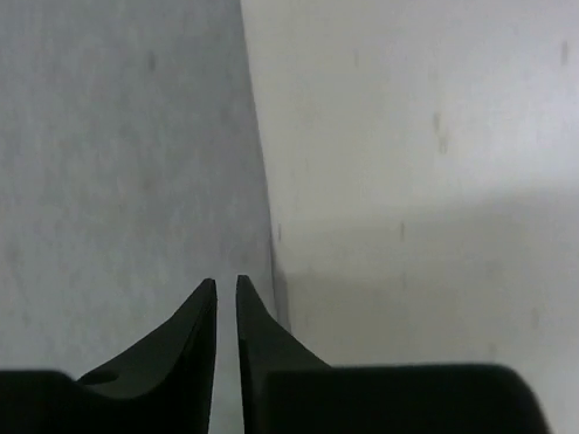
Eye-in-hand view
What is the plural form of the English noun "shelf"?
The plural form of "shelf" is "shelves".
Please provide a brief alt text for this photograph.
A blurry view shows dark gripper fingers in front of a grey area and a pale area that meet along a nearly vertical edge.
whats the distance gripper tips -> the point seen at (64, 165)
About 16.6 cm.
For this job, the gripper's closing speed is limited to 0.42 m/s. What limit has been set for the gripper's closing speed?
The gripper's closing speed is limited to 0.42 m/s.
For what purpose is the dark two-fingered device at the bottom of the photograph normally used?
It is normally used for grasping and holding objects.
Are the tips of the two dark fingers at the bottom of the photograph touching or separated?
Slightly separated
